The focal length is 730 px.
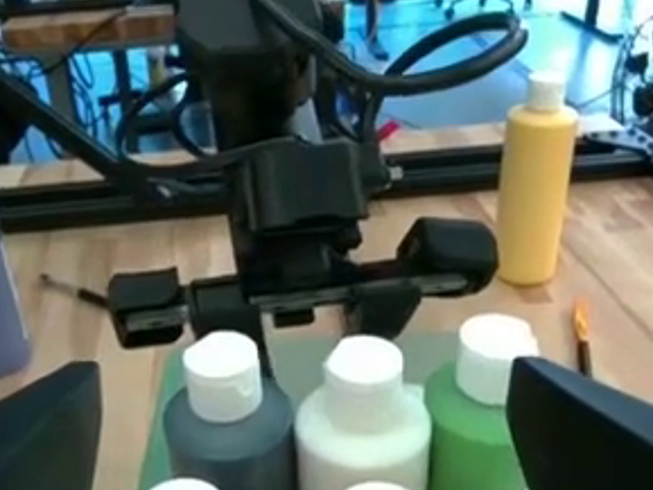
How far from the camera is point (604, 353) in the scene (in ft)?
1.72

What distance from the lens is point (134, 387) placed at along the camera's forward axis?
0.50m

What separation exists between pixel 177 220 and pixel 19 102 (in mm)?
183

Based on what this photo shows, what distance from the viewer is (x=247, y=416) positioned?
263mm

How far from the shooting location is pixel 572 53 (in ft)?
13.36

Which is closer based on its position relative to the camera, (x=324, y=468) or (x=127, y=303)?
(x=324, y=468)

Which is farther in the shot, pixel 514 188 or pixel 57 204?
pixel 57 204

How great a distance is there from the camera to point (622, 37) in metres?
4.35

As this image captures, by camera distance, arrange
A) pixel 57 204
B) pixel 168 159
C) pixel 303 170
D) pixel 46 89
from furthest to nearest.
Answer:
pixel 46 89 > pixel 168 159 > pixel 57 204 > pixel 303 170

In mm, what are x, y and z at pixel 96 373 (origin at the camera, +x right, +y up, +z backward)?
(-32, -18, -99)

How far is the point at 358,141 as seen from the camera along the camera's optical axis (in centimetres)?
33.3

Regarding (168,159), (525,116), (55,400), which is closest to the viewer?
(55,400)

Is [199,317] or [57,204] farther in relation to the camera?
[57,204]

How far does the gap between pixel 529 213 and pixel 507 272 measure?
5.5cm

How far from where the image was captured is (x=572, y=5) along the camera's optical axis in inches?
192.75

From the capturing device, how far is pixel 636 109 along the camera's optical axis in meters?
2.52

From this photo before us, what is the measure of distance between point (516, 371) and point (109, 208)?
2.134 ft

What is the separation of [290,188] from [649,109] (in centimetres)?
247.7

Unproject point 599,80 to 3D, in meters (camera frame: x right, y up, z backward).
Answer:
(1.284, 0.780, -3.651)

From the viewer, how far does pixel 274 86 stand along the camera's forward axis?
32.9cm

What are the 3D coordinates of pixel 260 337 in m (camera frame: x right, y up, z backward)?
(-0.031, -0.042, -0.333)

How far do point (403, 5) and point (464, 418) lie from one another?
4924 mm

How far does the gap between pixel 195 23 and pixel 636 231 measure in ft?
1.63
